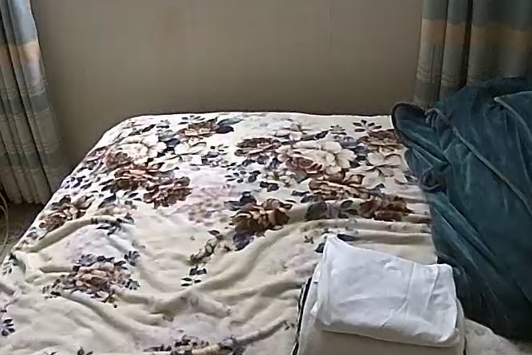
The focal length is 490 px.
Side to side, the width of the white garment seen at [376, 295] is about 7.8 inches.
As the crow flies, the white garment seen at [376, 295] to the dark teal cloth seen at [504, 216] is 13.2 inches.
